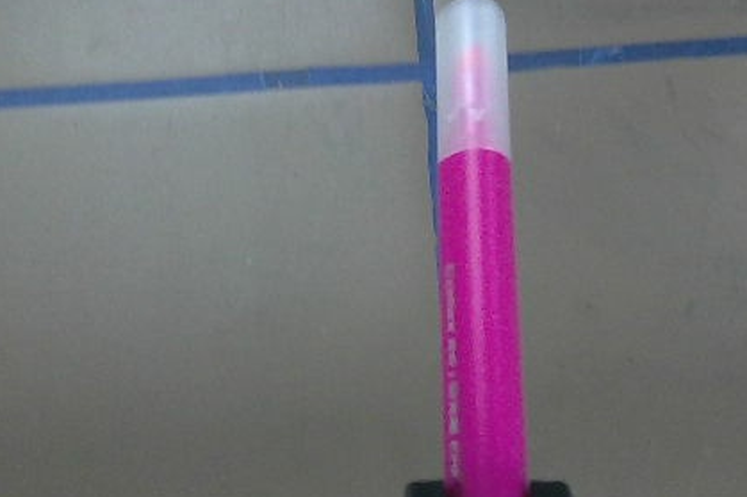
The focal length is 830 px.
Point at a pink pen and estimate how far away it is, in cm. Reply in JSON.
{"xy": [484, 419], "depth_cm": 14.8}
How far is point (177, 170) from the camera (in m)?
0.413
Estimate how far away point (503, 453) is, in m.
0.147
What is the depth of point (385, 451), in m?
0.388
